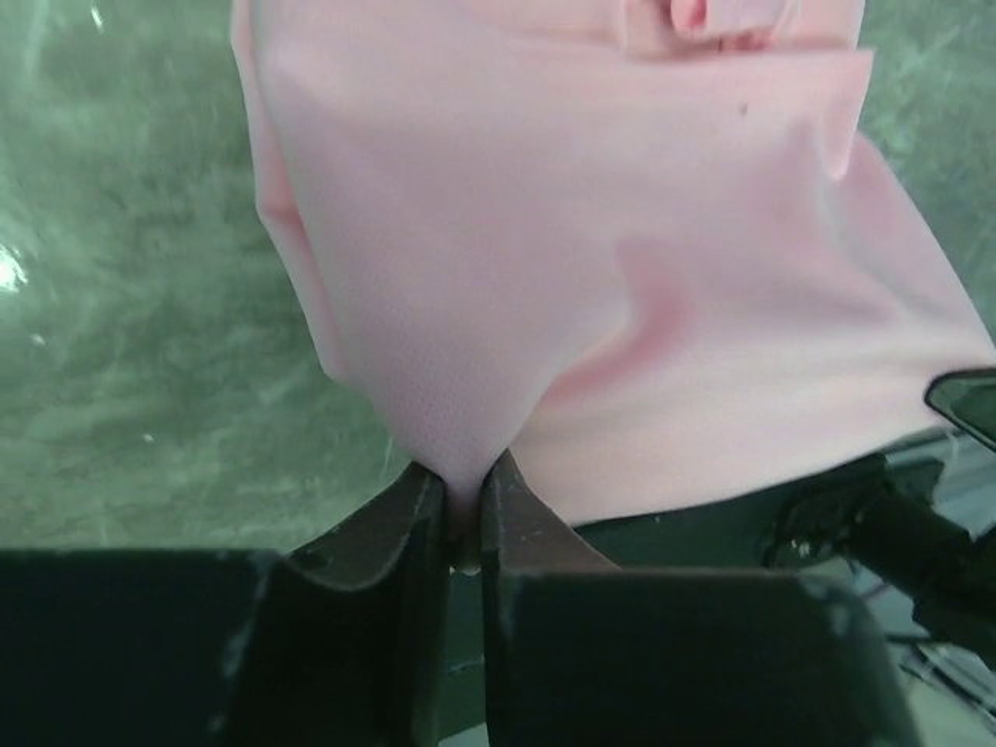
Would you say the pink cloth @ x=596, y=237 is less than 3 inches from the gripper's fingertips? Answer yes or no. No.
